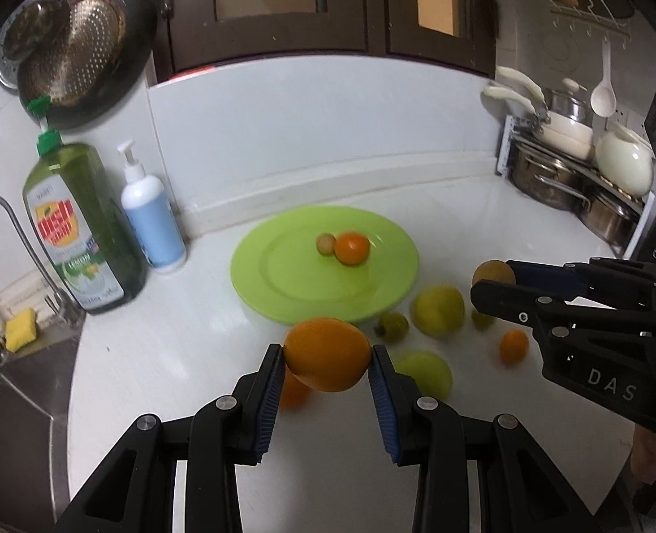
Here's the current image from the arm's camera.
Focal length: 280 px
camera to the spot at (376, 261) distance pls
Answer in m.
About 0.325 m
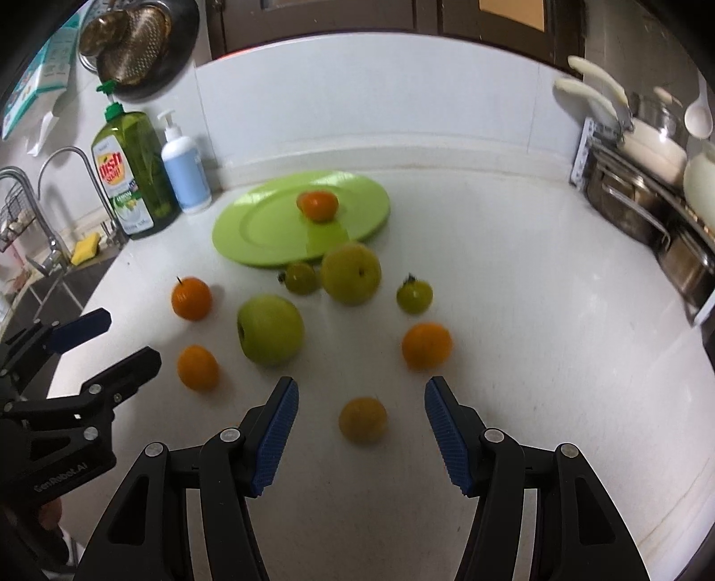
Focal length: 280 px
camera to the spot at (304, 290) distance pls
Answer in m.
About 0.235 m
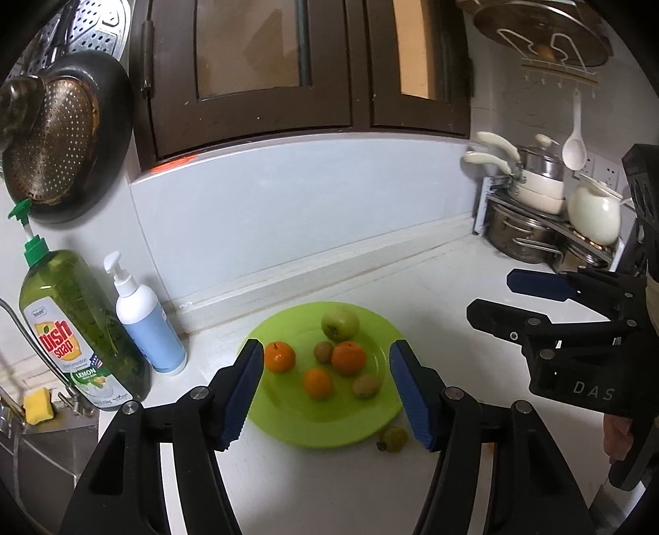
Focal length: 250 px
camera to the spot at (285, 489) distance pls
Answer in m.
About 0.183 m
